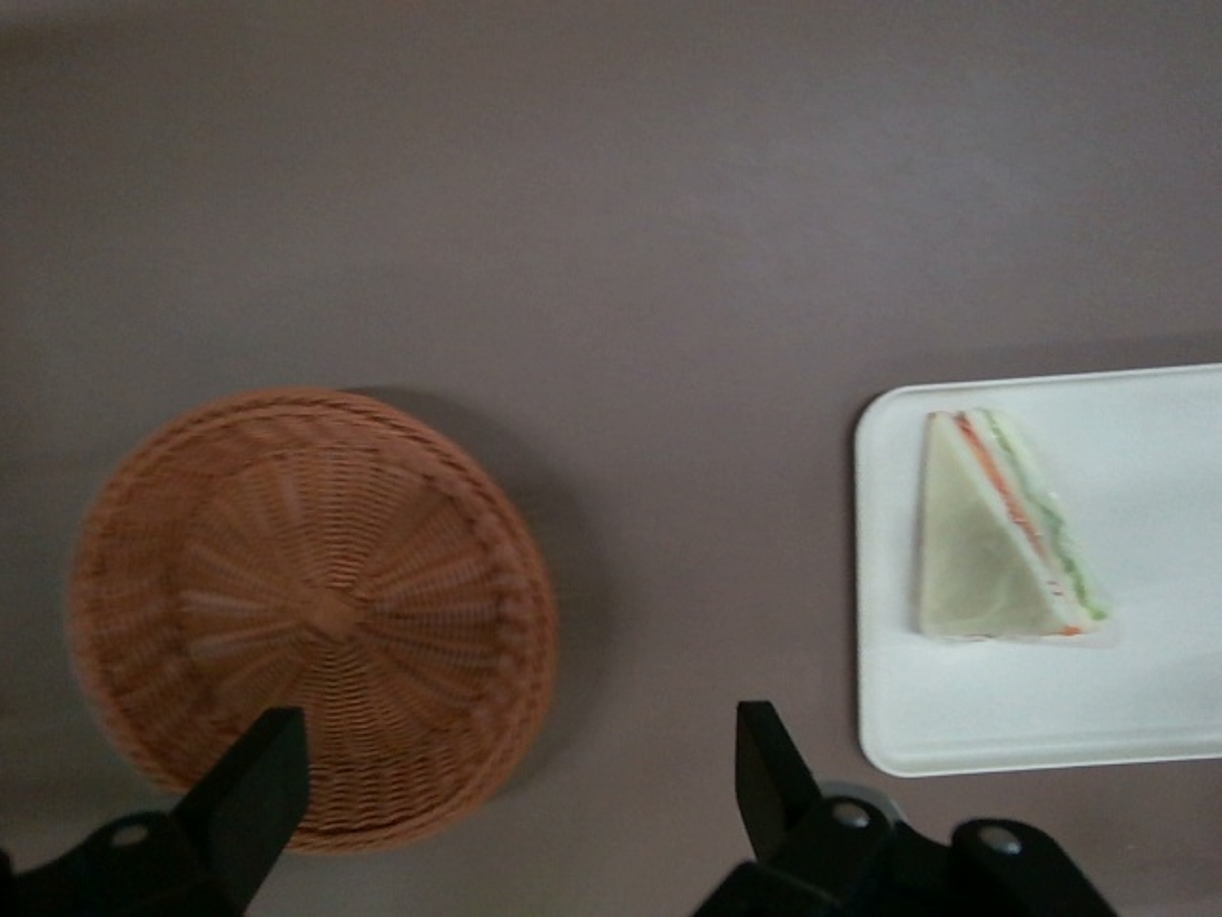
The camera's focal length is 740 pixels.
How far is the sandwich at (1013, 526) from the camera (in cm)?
49.1
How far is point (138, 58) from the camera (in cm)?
43.4
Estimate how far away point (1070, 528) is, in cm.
47.5
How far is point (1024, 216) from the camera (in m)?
0.443
